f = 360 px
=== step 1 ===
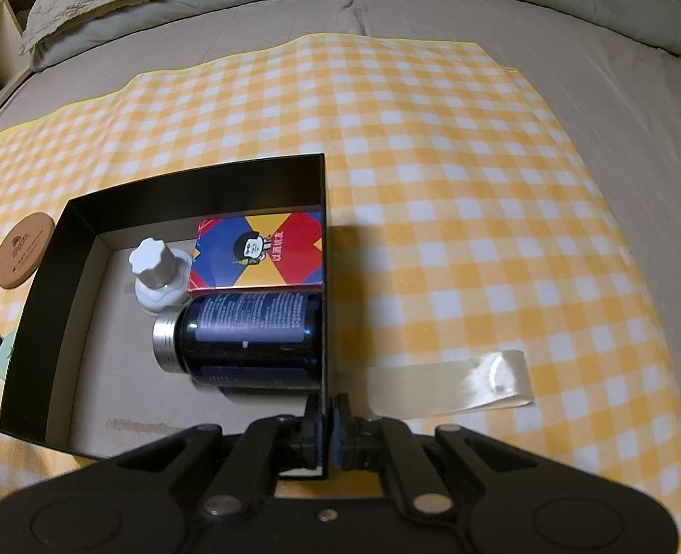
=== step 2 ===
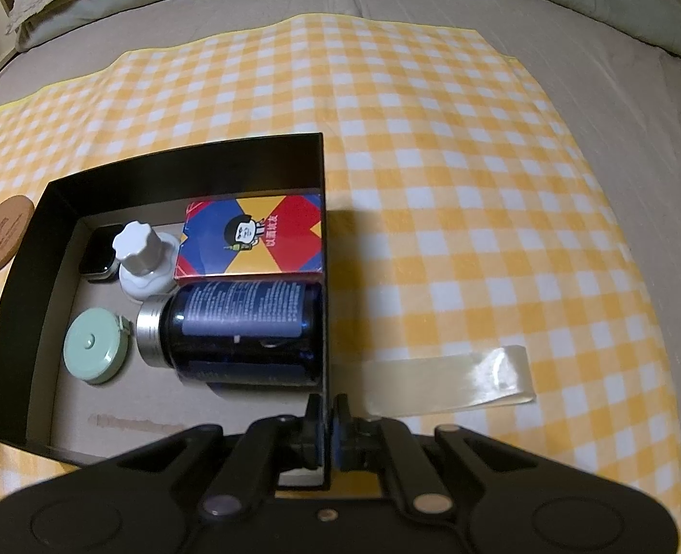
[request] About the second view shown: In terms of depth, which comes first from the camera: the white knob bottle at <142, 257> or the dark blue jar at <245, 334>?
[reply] dark blue jar
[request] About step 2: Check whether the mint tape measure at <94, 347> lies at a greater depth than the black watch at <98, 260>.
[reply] No
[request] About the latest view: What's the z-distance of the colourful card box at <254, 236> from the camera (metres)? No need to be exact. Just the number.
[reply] 0.21
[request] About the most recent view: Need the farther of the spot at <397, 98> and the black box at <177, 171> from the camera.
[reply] spot at <397, 98>
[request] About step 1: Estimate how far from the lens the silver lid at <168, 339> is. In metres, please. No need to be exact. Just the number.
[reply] 0.17
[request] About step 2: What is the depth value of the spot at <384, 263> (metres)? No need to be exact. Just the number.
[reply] 0.23
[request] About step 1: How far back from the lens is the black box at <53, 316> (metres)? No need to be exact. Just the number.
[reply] 0.19
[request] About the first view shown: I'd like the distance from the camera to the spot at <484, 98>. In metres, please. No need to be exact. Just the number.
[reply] 0.35
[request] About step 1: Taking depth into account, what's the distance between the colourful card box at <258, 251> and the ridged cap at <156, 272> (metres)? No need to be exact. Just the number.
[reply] 0.07
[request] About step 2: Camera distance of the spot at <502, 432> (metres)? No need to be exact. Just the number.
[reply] 0.18
